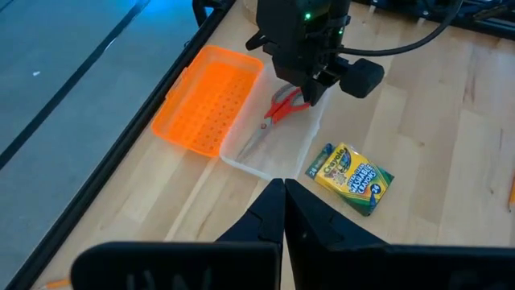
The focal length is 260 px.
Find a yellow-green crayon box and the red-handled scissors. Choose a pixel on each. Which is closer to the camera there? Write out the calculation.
Yellow-green crayon box: at (340, 169), depth ~ 40.7 cm
Red-handled scissors: at (288, 103), depth ~ 48.3 cm
Depths: 40.7 < 48.3
Closer: yellow-green crayon box
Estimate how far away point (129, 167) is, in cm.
46.0
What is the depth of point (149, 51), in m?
1.757
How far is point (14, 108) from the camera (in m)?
1.598
